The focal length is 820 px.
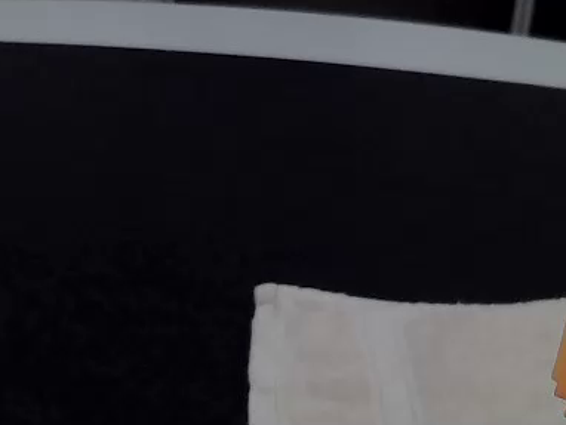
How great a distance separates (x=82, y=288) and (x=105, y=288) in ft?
0.043

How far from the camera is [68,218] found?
49.0 centimetres

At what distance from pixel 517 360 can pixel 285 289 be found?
13.5 centimetres

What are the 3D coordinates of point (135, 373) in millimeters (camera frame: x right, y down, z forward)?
(-70, 78, 382)

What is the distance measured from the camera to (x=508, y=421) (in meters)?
0.363

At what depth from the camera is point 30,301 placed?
0.416 metres

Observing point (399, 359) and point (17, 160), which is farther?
point (17, 160)

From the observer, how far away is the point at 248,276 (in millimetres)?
464

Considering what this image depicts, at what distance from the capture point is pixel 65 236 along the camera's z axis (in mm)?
474

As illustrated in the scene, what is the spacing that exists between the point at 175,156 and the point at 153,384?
0.234 metres

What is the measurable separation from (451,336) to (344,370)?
0.068m

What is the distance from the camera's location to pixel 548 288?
0.490 meters

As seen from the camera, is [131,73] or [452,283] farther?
[131,73]

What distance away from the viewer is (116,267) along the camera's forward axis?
1.494 feet

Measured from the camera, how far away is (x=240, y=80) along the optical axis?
716 mm

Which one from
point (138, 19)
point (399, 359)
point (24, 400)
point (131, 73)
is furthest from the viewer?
point (138, 19)

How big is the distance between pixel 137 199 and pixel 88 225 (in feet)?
0.149

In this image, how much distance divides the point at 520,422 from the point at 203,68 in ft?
1.546

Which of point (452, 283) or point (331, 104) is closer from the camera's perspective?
point (452, 283)

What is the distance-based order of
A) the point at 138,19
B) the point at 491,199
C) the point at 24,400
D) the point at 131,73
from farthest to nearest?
the point at 138,19, the point at 131,73, the point at 491,199, the point at 24,400

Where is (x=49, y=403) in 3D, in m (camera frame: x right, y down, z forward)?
(-0.106, 0.088, 0.352)

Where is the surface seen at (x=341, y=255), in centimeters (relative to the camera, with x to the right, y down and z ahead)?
(3.5, 2.6, 49.5)

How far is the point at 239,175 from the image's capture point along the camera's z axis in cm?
56.8
